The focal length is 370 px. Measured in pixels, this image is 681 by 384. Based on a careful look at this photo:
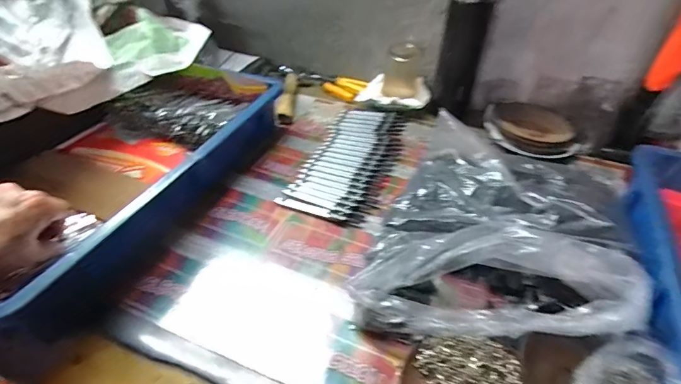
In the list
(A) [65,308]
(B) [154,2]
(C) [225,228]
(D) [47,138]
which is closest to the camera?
(A) [65,308]

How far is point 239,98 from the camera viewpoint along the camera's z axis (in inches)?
22.92

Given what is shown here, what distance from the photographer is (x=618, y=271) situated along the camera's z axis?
318 millimetres

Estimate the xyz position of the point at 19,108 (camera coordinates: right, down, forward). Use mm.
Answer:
(-375, -98, 436)

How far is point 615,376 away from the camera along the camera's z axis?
30.8 centimetres

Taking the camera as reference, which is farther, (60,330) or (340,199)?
(340,199)

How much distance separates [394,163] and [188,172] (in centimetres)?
27.8

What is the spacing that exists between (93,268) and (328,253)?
8.71 inches

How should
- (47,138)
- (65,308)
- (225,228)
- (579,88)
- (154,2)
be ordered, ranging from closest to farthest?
(65,308)
(225,228)
(47,138)
(579,88)
(154,2)

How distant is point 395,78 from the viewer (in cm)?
63.9

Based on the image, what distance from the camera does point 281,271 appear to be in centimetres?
39.1

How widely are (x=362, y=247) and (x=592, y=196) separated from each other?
277 mm

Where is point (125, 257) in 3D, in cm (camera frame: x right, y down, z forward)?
(-21.3, 6.5, 37.0)

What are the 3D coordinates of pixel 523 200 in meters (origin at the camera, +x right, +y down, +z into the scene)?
(0.214, 0.010, 0.436)

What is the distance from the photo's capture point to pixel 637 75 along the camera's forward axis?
54.1cm

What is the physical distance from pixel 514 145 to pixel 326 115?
30.4 cm

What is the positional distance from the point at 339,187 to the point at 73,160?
390 mm

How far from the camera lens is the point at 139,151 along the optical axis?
1.797ft

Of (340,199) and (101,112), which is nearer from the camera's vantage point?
(340,199)

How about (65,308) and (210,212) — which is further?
(210,212)

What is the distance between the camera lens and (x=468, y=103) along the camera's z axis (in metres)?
0.63

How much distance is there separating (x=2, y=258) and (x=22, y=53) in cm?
35.9

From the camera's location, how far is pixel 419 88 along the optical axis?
642 millimetres
